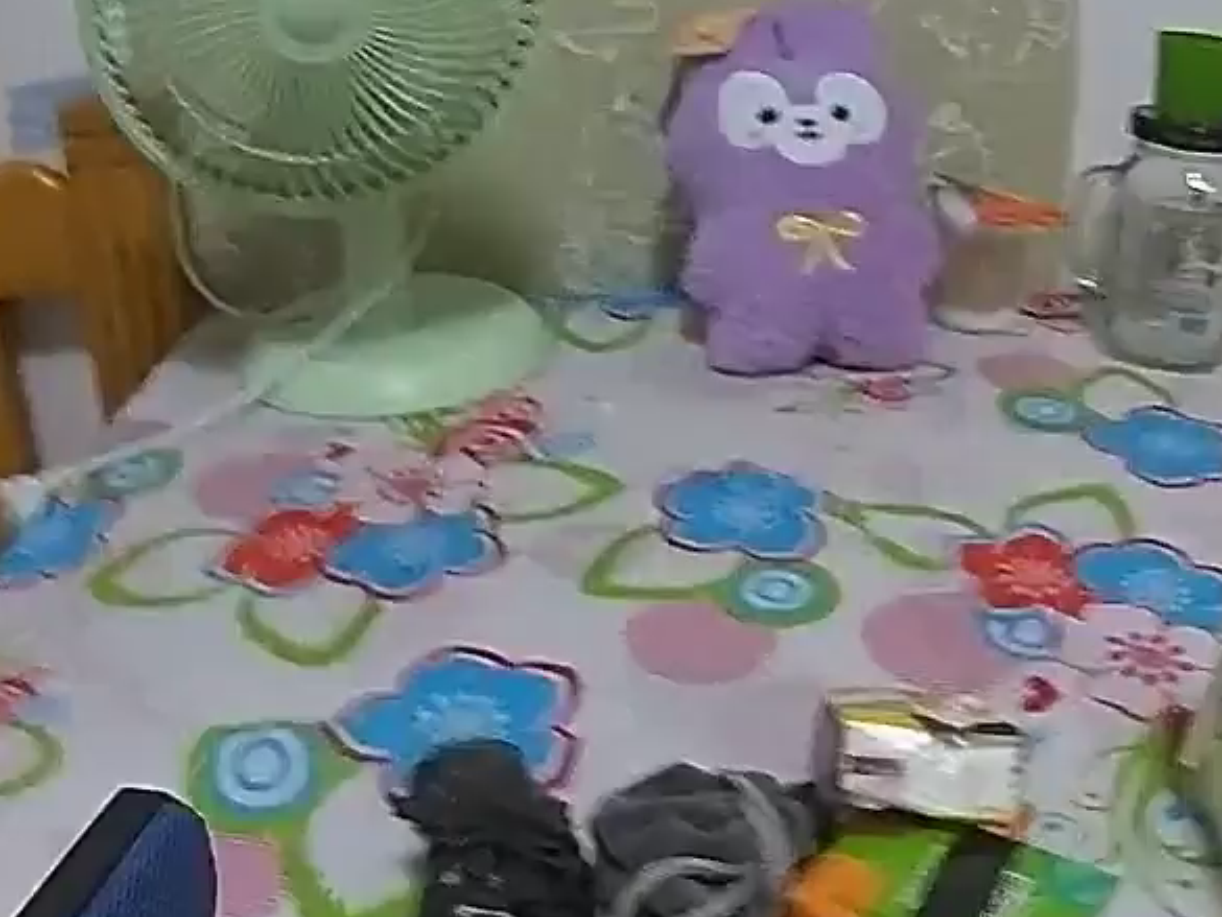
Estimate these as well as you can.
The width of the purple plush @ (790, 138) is 12.9cm.
